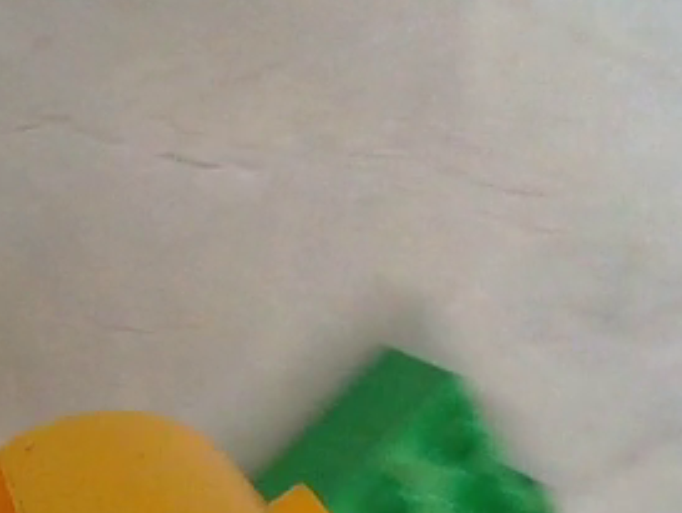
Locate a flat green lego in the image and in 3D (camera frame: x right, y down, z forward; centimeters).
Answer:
[451,491], at (1.8, 3.9, 16.6)

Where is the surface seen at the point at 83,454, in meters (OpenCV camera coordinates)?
(-0.024, 0.019, 0.089)

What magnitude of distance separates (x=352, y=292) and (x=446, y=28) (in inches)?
1.87

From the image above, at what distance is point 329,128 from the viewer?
16.1 cm

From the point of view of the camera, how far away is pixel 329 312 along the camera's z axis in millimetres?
168

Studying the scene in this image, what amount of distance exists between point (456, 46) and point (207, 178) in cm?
5.2

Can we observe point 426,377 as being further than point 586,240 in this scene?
No

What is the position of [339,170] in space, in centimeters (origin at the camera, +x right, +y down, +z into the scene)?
(-0.1, -1.4, 16.4)

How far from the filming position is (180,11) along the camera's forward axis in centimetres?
14.2

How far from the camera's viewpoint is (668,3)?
0.668 feet

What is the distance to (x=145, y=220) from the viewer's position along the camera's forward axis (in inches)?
5.69

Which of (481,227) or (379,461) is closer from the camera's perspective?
(379,461)

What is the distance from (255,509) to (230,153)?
0.077m

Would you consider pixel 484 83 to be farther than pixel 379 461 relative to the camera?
Yes

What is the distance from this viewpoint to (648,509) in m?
0.234

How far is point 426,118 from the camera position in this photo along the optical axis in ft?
0.567

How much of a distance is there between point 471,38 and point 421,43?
11 mm

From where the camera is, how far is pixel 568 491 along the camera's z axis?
8.48 inches
